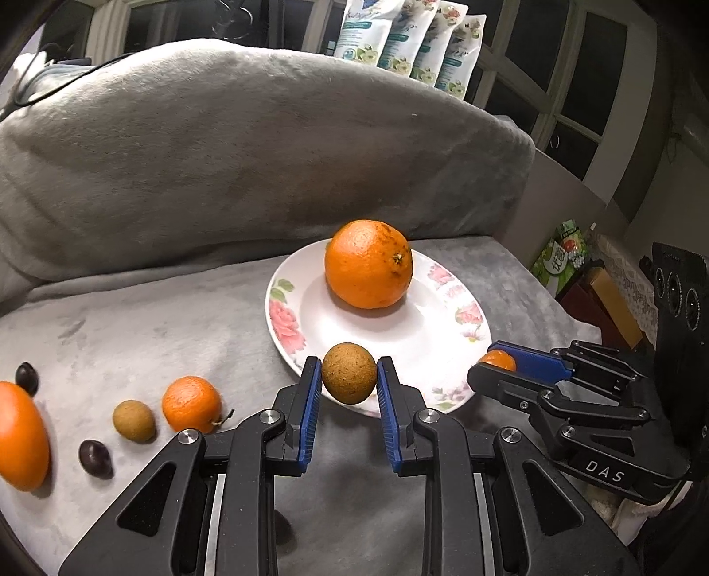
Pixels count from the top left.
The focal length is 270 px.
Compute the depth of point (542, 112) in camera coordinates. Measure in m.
1.168m
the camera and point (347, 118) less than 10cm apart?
no
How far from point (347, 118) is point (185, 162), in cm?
13.2cm
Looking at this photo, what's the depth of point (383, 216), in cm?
29.6cm
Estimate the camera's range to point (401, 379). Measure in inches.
7.4in
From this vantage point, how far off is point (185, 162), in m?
0.153m
